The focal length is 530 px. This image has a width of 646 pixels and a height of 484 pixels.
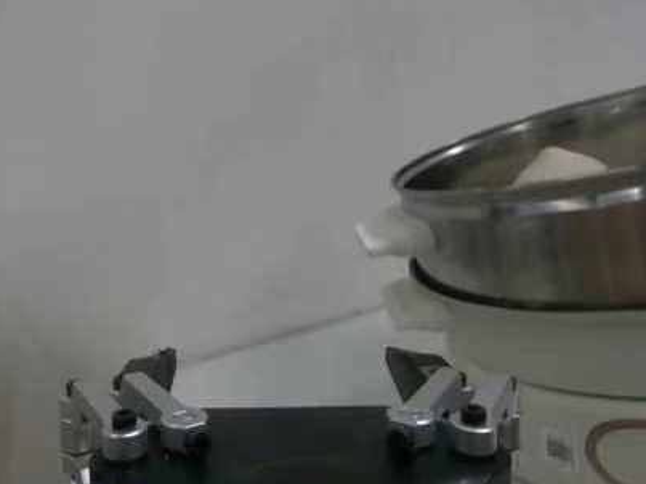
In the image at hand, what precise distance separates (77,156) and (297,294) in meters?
0.355

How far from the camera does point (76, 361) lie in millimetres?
741

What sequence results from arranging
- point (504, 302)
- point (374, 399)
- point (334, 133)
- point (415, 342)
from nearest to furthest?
point (504, 302)
point (374, 399)
point (415, 342)
point (334, 133)

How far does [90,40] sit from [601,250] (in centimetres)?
62.2

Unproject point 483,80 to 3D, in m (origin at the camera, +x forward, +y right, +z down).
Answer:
(0.688, 0.198, -0.202)

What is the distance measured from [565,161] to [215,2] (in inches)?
17.54

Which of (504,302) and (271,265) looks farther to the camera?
(271,265)

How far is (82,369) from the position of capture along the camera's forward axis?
0.744 metres

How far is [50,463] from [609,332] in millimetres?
808

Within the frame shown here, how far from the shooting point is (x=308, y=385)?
0.594 metres

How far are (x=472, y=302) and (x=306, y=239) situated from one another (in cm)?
39.8

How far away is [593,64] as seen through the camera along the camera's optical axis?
2.273 ft

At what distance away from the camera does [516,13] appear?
67.0cm

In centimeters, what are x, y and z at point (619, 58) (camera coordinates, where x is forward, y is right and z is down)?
(69.3, 36.2, -22.6)

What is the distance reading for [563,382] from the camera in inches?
12.88

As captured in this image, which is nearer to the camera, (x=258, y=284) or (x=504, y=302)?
(x=504, y=302)

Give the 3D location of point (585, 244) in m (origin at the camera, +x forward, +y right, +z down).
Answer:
(0.284, 0.131, 0.001)

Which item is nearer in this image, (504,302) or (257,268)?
(504,302)

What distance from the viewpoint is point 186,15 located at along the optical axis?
2.104ft

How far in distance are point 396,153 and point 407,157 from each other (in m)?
0.016

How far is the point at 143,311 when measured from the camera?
73.0cm

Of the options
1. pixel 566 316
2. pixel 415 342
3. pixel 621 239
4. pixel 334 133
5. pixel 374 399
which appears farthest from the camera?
pixel 334 133

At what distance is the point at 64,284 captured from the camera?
0.712 metres
